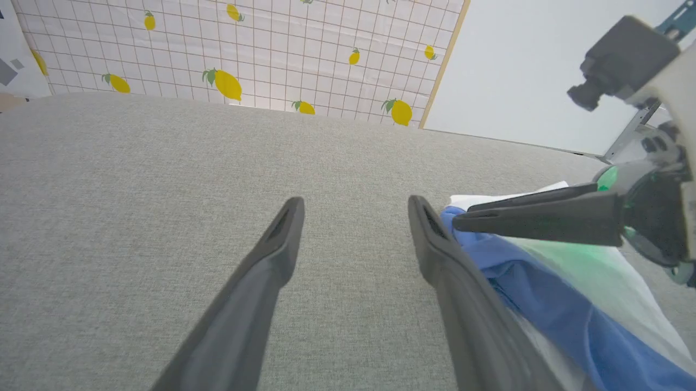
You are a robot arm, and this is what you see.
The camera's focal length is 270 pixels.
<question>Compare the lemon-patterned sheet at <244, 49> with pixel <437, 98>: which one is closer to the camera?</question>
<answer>the lemon-patterned sheet at <244, 49></answer>
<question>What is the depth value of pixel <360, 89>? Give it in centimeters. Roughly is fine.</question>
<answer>90 cm</answer>
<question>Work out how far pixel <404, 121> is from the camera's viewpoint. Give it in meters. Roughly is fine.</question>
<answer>0.98 m</answer>
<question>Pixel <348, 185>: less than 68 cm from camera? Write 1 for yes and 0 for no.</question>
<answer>1</answer>
